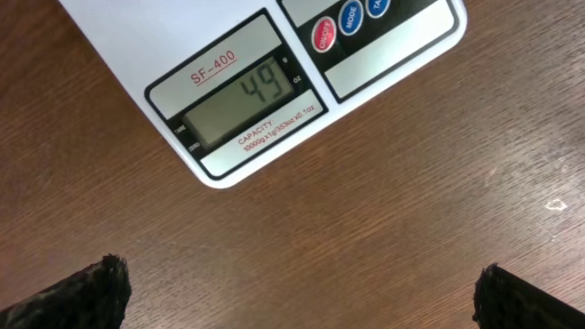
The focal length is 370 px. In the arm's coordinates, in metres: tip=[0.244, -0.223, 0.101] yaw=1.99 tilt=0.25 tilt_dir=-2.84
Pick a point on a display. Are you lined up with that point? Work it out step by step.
Display: at (256, 90)
Where the gripper would land: (301, 172)
Error right in the image ≈ -0.022 m
Error up in the image ≈ 0.045 m
Image right, in the arm's axes = (cos(yaw), sin(yaw)) = (cos(1.99), sin(1.99)) = (-0.407, 0.913)
Image up, in the arm's axes = (-sin(yaw), cos(yaw)) = (-0.913, -0.407)
Move = error right × image right + error up × image up = -0.022 × (-0.407, 0.913) + 0.045 × (-0.913, -0.407) = (-0.032, -0.038) m
Target = tip + move = (0.244, -0.223) + (-0.032, -0.038) = (0.212, -0.261) m
Length of the move = √((-0.032)² + (-0.038)²) = 0.050 m
Lined up (within 0.02 m)? 0.050 ≥ 0.02, so no
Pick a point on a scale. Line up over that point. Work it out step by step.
Scale: at (251, 38)
Where the gripper would land: (301, 172)
Error right in the image ≈ -0.023 m
Error up in the image ≈ 0.068 m
Image right, in the arm's axes = (cos(yaw), sin(yaw)) = (cos(1.99), sin(1.99)) = (-0.407, 0.913)
Image up, in the arm's axes = (-sin(yaw), cos(yaw)) = (-0.913, -0.407)
Move = error right × image right + error up × image up = -0.023 × (-0.407, 0.913) + 0.068 × (-0.913, -0.407) = (-0.053, -0.049) m
Target = tip + move = (0.244, -0.223) + (-0.053, -0.049) = (0.191, -0.272) m
Length of the move = √((-0.053)² + (-0.049)²) = 0.072 m
Lined up already (within 0.02 m)? 0.072 ≥ 0.02, so no
